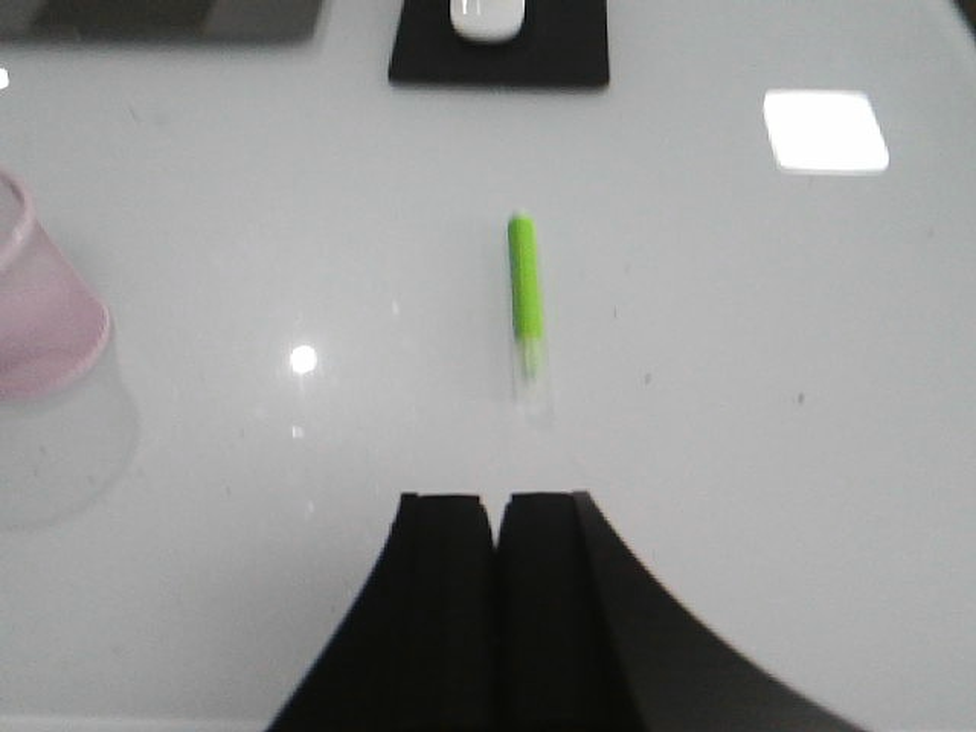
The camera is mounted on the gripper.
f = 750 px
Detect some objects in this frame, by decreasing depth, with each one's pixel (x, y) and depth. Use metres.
1. black mouse pad: [560, 43]; 0.575 m
2. green pen: [532, 392]; 0.407 m
3. pink cup: [54, 328]; 0.386 m

